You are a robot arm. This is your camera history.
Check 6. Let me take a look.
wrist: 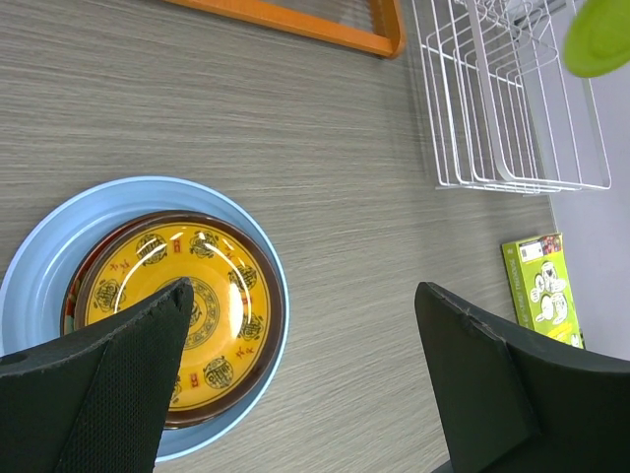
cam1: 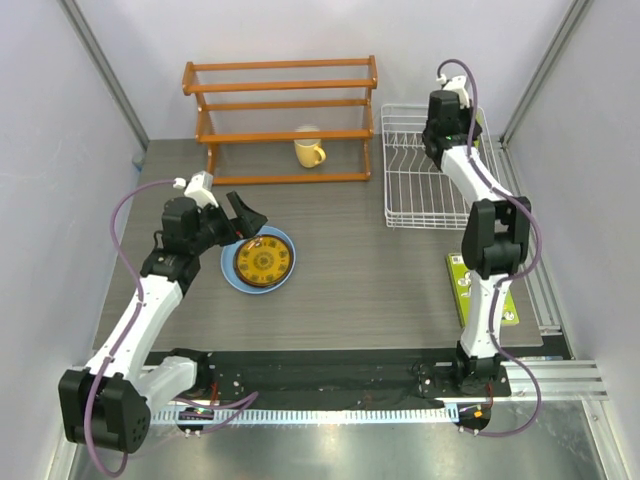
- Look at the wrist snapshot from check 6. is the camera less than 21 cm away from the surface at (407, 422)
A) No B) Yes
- A
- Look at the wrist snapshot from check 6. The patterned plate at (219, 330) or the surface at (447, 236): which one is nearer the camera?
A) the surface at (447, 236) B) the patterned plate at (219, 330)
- B
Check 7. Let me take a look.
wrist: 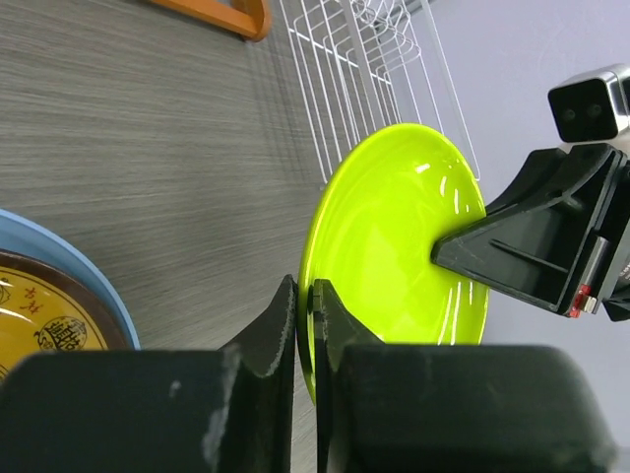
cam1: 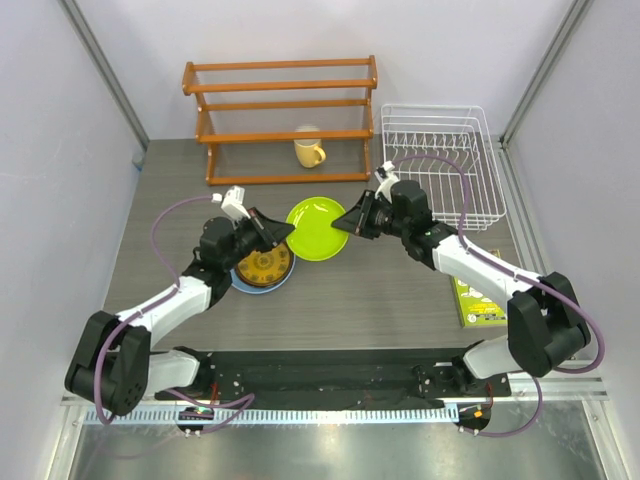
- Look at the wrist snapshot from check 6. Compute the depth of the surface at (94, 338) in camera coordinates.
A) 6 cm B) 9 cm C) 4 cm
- B
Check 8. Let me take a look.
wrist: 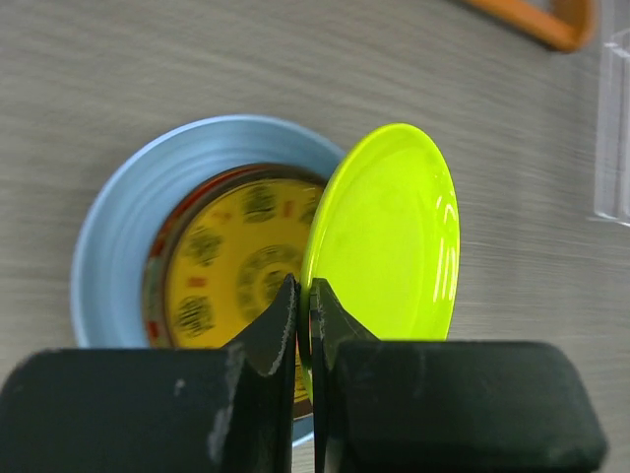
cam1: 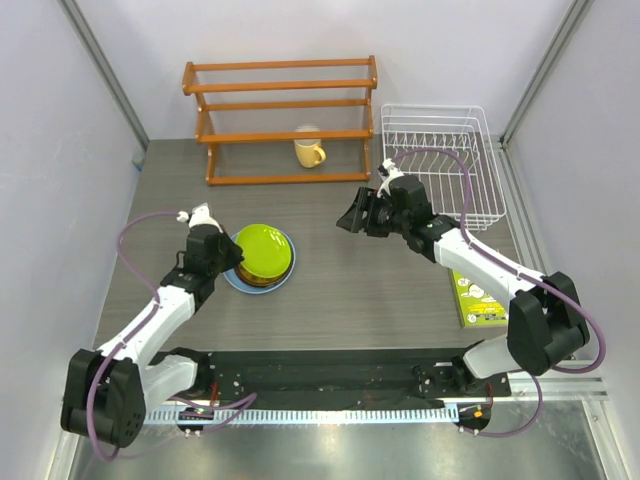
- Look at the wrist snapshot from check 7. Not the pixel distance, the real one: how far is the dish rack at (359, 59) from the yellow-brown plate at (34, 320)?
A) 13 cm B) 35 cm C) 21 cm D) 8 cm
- B
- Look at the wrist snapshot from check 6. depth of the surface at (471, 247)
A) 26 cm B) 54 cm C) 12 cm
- B
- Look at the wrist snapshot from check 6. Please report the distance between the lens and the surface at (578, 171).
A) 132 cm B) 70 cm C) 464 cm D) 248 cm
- B
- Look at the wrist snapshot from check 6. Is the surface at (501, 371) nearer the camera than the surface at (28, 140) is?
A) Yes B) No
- A
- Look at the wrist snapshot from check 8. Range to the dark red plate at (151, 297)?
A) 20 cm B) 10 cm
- A
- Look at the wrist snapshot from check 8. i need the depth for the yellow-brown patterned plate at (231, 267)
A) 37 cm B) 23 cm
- B
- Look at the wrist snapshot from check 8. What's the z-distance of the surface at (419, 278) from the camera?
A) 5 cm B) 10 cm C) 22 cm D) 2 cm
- C
